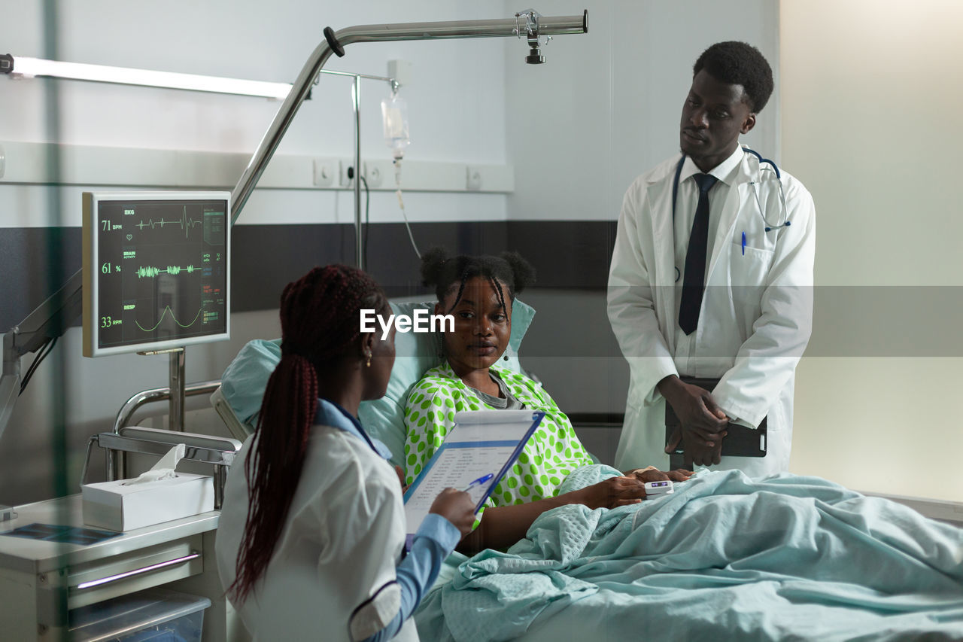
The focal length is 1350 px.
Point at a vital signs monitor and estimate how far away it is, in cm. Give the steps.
Position in the image: (155, 269)
Endpoints: (126, 352), (182, 192)
Apparent span = √((182 - 126)² + (352 - 192)²) = 170 px
Actual span ≈ 38.7 cm
Depth = focal length · actual span / apparent span = 1350 · 38.7 / 170 = 307.3 cm
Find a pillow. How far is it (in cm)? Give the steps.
Position in the image: (399, 383)
Endpoints: (223, 394), (515, 351)
Apparent span = √((515 - 223)² + (394 - 351)²) = 295 px
Actual span ≈ 60.2 cm
Depth = focal length · actual span / apparent span = 1350 · 60.2 / 295 = 275.5 cm
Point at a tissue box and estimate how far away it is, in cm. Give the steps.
Position in the image: (147, 501)
Endpoints: (84, 509), (213, 493)
Apparent span = √((213 - 84)² + (509 - 493)²) = 130 px
Actual span ≈ 27.8 cm
Depth = focal length · actual span / apparent span = 1350 · 27.8 / 130 = 288.7 cm
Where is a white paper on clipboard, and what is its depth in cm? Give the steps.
Position in the image: (471, 458)
Endpoints: (405, 513), (532, 411)
Apparent span = √((532 - 405)² + (513 - 411)²) = 163 px
Actual span ≈ 29.8 cm
Depth = focal length · actual span / apparent span = 1350 · 29.8 / 163 = 246.8 cm
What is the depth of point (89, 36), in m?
3.295
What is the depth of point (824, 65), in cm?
270.1
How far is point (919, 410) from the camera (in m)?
2.723
